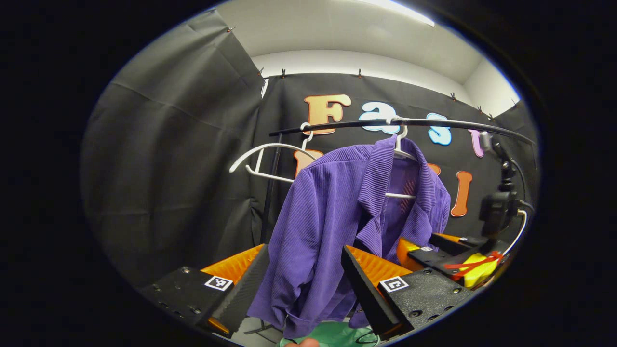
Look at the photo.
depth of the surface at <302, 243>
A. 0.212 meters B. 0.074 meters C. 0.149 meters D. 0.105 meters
A
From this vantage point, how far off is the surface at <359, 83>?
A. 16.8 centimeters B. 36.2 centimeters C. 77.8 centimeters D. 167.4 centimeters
C
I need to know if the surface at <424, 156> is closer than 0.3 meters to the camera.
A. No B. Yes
A
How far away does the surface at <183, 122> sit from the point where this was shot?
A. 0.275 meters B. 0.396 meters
B
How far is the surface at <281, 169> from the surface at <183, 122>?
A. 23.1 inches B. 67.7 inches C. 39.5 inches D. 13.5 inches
A
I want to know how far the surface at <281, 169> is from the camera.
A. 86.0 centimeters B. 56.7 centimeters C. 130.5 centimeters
A
